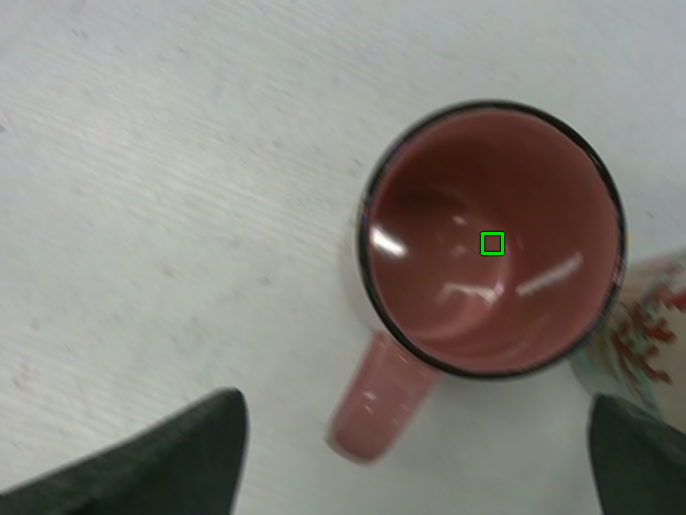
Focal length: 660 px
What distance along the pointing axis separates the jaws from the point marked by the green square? 14.9 centimetres.
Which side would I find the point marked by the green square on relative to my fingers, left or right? right
